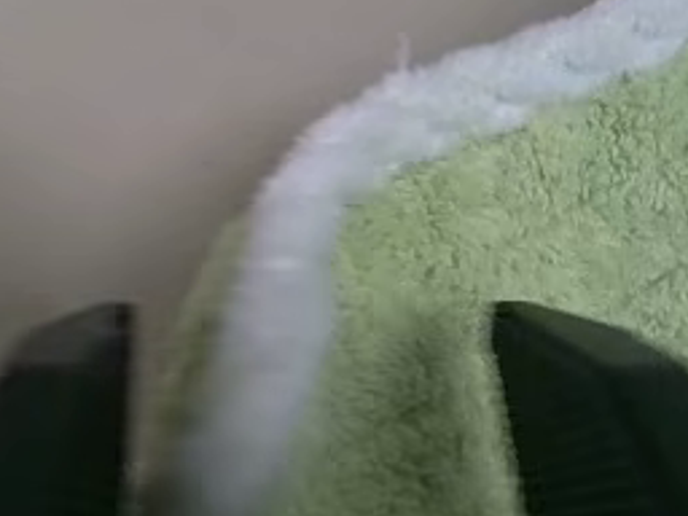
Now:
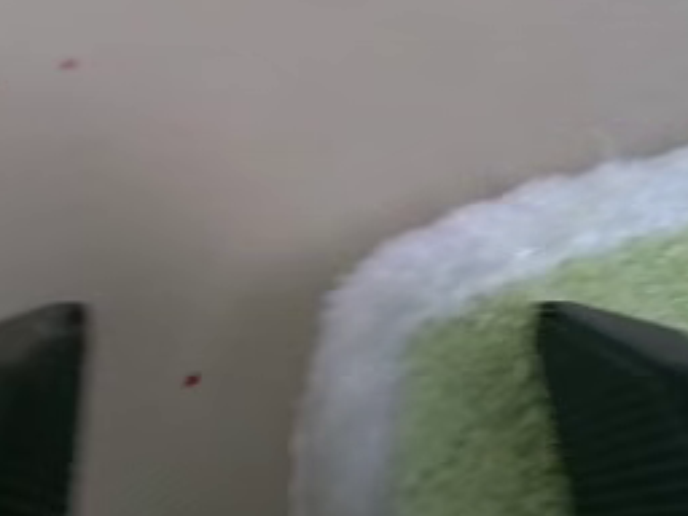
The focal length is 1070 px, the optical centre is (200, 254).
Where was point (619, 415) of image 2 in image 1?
on the gripper
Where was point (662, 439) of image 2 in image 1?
on the gripper
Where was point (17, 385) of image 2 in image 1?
on the gripper
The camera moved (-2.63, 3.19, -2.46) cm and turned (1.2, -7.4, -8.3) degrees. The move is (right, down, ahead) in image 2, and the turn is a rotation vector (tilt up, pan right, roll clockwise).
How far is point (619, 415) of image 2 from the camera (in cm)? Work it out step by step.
In image 1: it moves with the camera, so can't triangulate
Estimated depth: about 8.2 cm
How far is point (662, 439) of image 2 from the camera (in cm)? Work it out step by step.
In image 1: it moves with the camera, so can't triangulate
Estimated depth: about 7.6 cm
